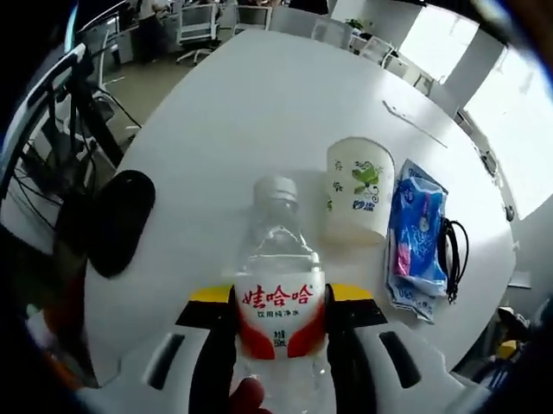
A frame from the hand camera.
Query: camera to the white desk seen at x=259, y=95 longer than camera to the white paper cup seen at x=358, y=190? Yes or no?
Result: Yes
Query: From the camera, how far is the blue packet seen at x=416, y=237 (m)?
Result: 0.162
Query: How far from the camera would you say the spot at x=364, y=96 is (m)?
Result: 0.333
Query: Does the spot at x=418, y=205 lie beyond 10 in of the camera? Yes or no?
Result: No
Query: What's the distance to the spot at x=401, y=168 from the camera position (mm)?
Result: 238
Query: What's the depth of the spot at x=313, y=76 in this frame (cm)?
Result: 31.8
